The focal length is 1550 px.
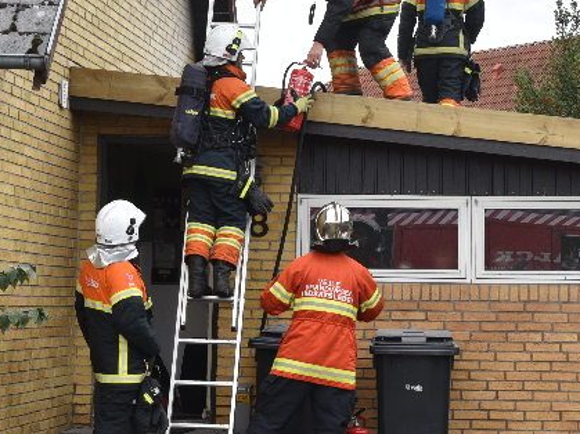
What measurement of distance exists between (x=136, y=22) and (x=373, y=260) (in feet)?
13.6

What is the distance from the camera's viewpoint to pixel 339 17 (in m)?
12.3

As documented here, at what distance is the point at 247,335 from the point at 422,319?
4.50ft

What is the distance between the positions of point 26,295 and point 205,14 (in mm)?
7883

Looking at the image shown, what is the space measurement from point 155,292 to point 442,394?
169 inches

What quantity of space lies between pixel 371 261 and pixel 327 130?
3.66 ft

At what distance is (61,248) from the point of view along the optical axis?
1192 cm

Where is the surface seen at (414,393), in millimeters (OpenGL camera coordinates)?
(885, -1253, -10984)

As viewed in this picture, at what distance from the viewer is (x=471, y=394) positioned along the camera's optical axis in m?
11.8

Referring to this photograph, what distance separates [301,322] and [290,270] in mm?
382

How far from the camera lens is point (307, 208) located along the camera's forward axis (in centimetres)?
1214

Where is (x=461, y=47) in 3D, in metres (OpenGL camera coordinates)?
(1.49, 1.47, -13.31)

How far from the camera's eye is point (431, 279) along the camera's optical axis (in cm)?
1202

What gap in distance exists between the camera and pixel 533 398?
1179 centimetres

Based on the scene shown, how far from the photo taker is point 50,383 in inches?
460

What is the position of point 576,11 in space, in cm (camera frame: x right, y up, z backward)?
(508, 364, -2715)

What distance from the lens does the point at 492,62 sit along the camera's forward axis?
36.6 m

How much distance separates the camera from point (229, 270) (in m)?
11.2
